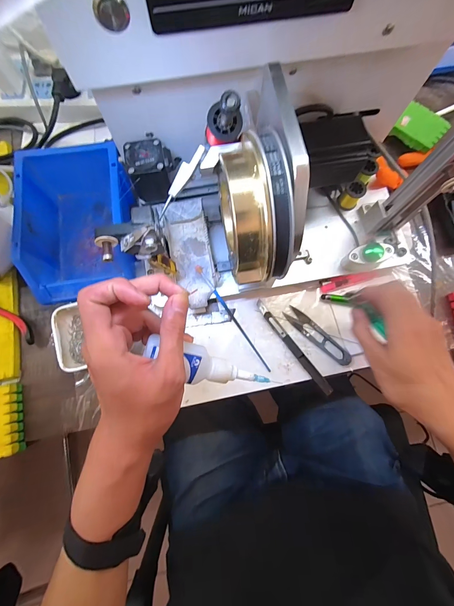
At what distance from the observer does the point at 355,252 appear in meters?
0.35

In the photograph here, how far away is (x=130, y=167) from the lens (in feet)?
0.97

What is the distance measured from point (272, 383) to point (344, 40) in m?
0.34

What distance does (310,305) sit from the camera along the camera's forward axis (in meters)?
0.38

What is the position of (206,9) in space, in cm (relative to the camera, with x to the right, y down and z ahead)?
(-1.3, -19.0, 18.4)

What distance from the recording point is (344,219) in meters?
0.39

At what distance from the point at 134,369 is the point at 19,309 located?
0.933 ft

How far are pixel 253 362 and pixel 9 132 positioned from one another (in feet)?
1.67

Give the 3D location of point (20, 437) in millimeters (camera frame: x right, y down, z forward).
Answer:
(-246, 161, 330)

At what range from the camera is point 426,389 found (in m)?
0.25

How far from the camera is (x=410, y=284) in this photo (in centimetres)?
39.4

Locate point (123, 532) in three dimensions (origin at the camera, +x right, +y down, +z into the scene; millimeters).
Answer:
(-85, 189, 225)

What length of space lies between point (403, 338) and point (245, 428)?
32.0 centimetres

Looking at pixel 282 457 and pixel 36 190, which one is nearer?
pixel 36 190

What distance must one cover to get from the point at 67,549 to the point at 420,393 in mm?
322

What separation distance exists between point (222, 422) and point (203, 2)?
1.594ft

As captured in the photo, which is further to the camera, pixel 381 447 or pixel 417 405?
pixel 381 447

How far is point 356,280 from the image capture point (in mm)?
389

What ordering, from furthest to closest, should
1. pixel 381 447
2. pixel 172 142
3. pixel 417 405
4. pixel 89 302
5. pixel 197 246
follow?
pixel 381 447 → pixel 197 246 → pixel 172 142 → pixel 417 405 → pixel 89 302

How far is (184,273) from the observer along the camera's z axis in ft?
1.19

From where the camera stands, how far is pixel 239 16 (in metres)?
0.19

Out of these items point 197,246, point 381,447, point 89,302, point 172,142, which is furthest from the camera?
point 381,447

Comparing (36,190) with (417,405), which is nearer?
(417,405)
